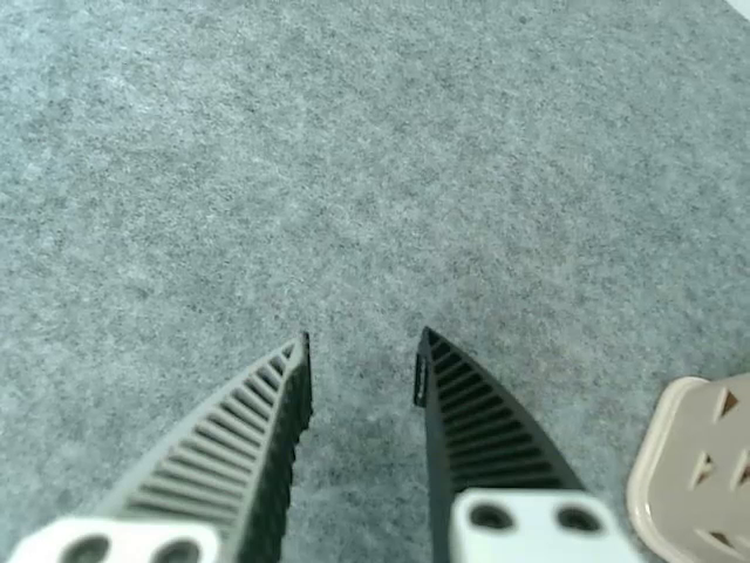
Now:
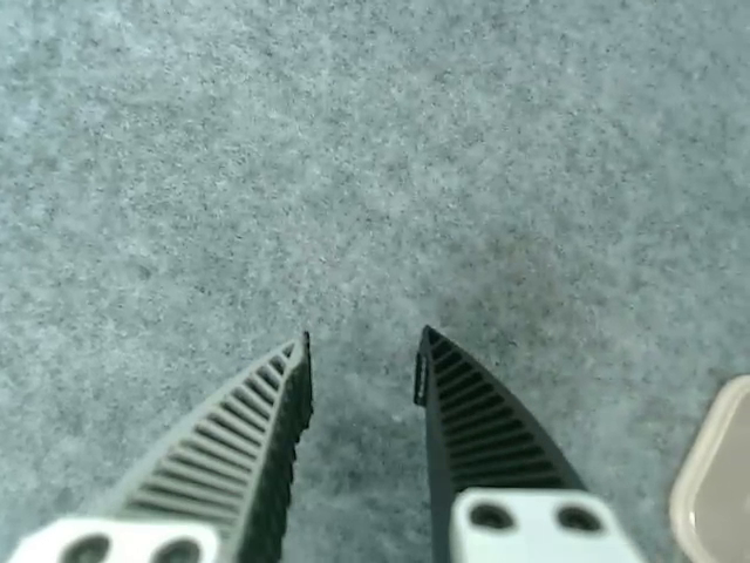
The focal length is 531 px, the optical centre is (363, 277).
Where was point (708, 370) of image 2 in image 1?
[651, 373]
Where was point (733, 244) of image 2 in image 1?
[663, 263]
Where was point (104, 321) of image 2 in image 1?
[105, 337]
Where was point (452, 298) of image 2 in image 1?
[418, 312]
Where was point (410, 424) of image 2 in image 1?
[383, 424]
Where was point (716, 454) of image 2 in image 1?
[664, 448]
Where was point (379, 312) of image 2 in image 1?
[352, 325]
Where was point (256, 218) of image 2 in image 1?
[241, 246]
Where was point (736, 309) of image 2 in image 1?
[672, 320]
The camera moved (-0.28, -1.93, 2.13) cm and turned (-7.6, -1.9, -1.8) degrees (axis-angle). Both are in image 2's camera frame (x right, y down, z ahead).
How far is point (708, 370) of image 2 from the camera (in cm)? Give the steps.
In image 1: (651, 373)
Lens distortion: small
With the camera's turn undone = (651, 373) rotated by (7.6, 1.9, 1.8) degrees = (667, 312)
Disparity in y = 312 - 370 = -58 px
Pixels from centre = 312 - 277 = 35 px
Depth = (focal length × move down - pixels from centre × move ahead) / disparity = (531 × (-1.93) - 35 × 2.13) / (-58) = (-1024.83 - 74.55) / (-58) = -1099.38 / (-58) = 19.0 cm
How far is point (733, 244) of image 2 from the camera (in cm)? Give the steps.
In image 1: (663, 263)
Lens distortion: small
With the camera's turn undone = (663, 263) rotated by (7.6, 1.9, 1.8) degrees = (692, 201)
Disparity in y = 201 - 244 = -43 px
Pixels from centre = 201 - 277 = -76 px
Depth = (focal length × move down - pixels from centre × move ahead) / disparity = (531 × (-1.93) - (-76) × 2.13) / (-43) = (-1024.83 - (-161.88)) / (-43) = -862.95 / (-43) = 20.1 cm
